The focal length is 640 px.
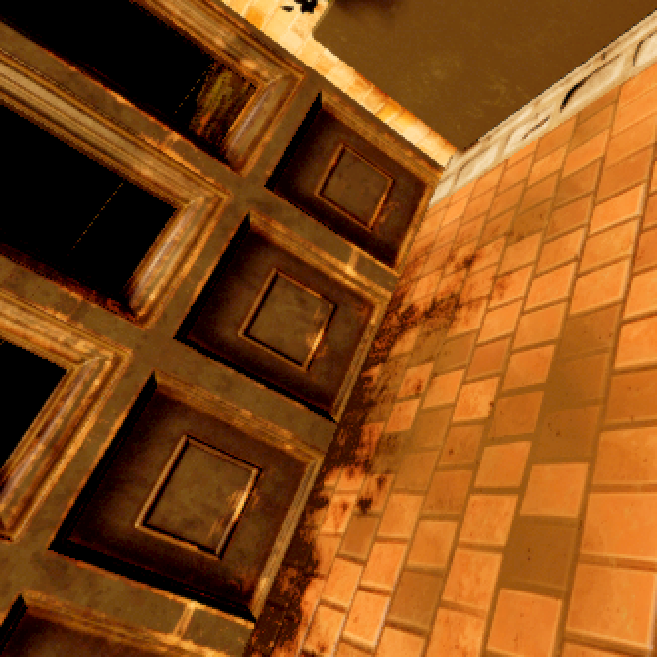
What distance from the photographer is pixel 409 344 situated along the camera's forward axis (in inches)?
93.0

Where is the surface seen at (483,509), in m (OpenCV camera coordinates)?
(0.37, 0.42, 1.50)

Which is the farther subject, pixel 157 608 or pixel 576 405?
pixel 157 608

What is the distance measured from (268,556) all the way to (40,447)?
86 centimetres

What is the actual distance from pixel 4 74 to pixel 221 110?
31.6 inches

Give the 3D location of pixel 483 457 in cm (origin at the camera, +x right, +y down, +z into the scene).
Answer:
(40, 32, 160)

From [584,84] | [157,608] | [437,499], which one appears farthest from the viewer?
[157,608]

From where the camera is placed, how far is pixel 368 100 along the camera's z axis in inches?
116

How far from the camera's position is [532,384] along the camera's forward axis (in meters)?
1.56

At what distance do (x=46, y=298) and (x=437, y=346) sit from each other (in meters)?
1.31

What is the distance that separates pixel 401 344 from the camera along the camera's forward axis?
2.43 m

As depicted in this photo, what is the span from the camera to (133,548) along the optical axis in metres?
2.31

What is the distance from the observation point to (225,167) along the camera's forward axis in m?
2.64

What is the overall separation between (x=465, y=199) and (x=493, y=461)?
138 cm

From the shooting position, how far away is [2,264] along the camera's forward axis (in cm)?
226

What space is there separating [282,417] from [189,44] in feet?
5.55

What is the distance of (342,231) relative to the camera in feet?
9.43

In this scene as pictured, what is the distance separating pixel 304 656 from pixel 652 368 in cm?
131

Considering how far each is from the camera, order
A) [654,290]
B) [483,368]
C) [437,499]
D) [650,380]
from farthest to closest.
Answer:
[483,368] → [437,499] → [654,290] → [650,380]

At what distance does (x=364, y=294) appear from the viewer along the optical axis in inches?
112

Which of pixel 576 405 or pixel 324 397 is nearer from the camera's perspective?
pixel 576 405

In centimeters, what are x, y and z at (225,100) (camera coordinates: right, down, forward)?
(-44, -103, 288)

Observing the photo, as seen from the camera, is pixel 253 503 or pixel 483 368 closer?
pixel 483 368
